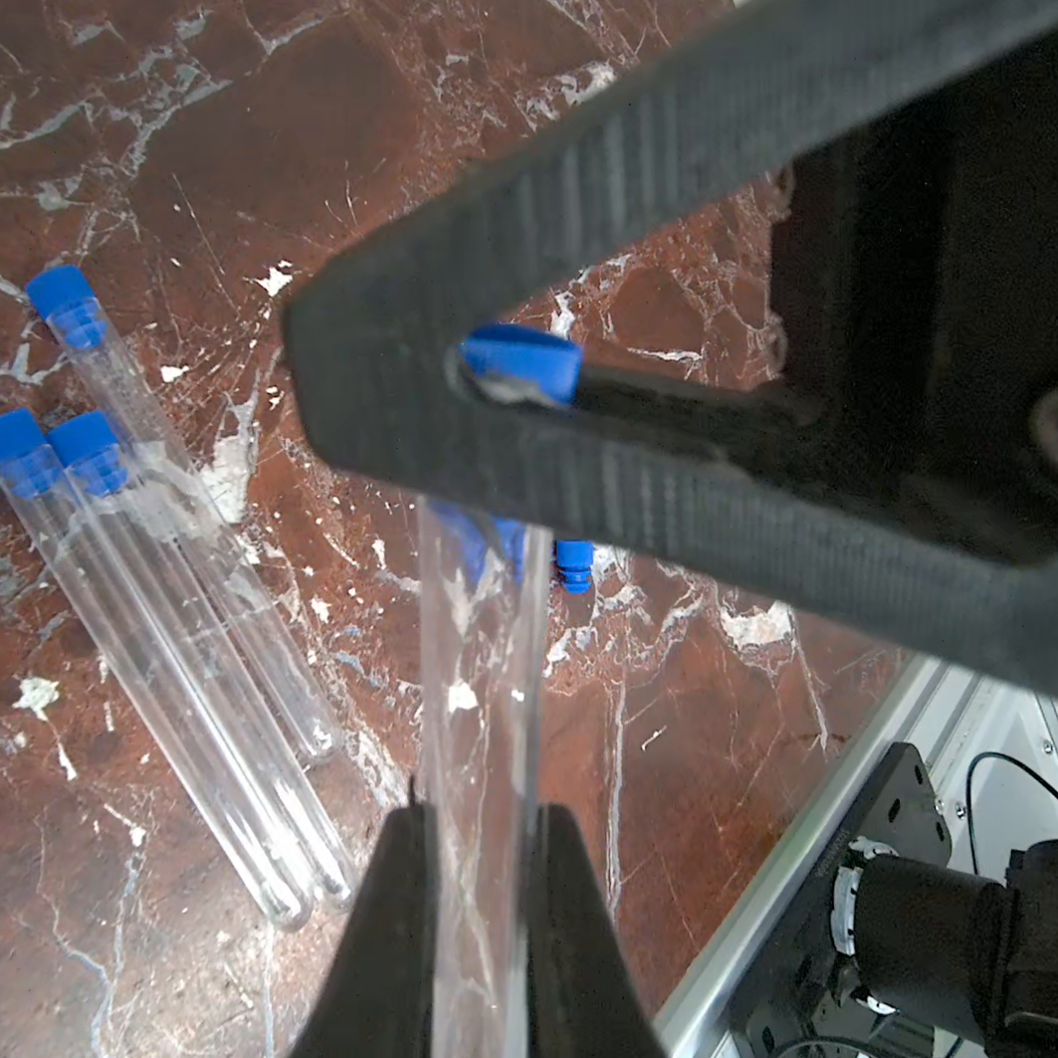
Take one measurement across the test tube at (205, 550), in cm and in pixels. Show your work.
Physical size ≈ 16.1 cm
Opposite edges: (46, 272), (324, 758)
Size in the image = √((324 - 46)² + (758 - 272)²) = 560 px
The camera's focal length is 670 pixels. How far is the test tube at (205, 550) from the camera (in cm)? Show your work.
Depth = focal length × physical size / size in the image = 670 × 16.1 / 560 = 19.3 cm
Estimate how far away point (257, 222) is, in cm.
24.3
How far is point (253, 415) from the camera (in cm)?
22.9
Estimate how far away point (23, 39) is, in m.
0.21
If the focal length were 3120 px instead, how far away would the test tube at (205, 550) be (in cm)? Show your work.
Depth = focal length × physical size / size in the image = 3120 × 16.1 / 560 = 89.7 cm
